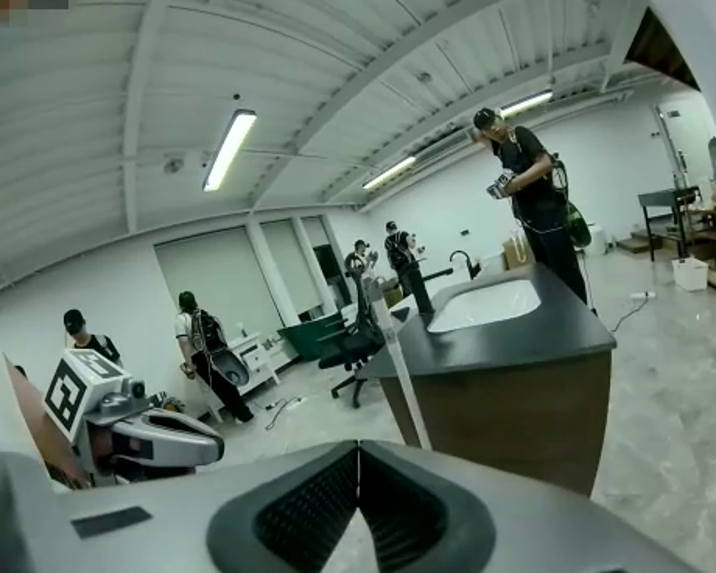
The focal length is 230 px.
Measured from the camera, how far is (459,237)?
4752 mm

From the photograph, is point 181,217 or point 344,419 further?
point 181,217

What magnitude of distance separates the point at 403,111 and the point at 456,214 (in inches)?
93.87

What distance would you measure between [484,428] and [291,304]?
3.930 m

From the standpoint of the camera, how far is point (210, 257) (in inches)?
131.31

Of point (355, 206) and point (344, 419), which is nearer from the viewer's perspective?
point (344, 419)

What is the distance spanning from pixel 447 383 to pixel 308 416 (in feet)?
5.896

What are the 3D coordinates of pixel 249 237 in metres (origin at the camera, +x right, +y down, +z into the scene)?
(-1.851, -0.875, 3.884)

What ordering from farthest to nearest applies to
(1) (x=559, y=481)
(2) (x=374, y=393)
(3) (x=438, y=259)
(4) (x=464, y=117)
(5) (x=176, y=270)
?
(3) (x=438, y=259) → (4) (x=464, y=117) → (5) (x=176, y=270) → (2) (x=374, y=393) → (1) (x=559, y=481)

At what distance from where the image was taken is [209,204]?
325.0cm

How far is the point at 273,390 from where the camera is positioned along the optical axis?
279.0 cm

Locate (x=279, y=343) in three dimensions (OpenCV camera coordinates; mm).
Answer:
(-1277, 897, 3617)

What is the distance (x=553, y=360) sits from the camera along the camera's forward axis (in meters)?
0.272

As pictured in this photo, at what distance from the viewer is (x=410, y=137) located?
3578 millimetres

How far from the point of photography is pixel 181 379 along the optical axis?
251.5 centimetres

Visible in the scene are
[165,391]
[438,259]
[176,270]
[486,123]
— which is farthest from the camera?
[438,259]

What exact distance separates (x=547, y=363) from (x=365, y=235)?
5.526 meters

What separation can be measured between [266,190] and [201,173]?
1.015 metres

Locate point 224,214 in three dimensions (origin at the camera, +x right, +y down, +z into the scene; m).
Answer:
(-2.033, -1.158, 3.362)

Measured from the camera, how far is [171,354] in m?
2.539

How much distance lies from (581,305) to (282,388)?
10.009 feet

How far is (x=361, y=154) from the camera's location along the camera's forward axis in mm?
3902
